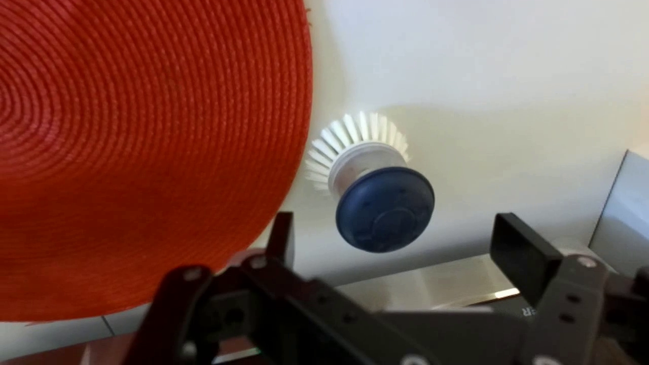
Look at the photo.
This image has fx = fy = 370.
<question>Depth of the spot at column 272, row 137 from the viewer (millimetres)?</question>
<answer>244 mm</answer>
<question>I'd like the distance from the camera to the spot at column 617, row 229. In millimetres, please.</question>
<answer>337 mm</answer>
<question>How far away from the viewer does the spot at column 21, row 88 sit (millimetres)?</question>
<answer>202 mm</answer>
